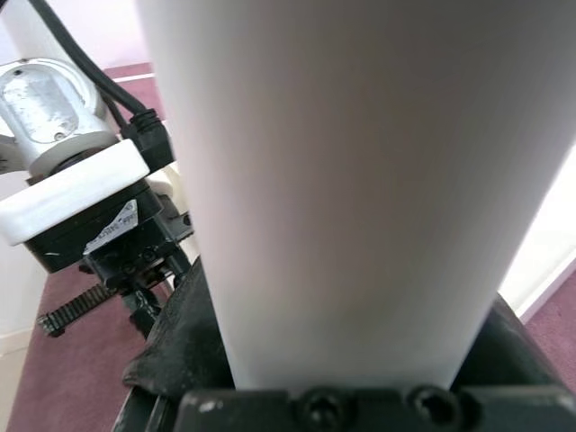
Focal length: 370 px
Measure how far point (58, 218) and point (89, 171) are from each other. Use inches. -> About 0.8 in.
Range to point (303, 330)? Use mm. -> About 69 mm.
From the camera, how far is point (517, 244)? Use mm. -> About 64 mm.
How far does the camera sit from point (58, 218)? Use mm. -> About 119 mm.
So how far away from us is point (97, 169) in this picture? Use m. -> About 0.129 m.
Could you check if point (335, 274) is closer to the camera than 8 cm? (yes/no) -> Yes.
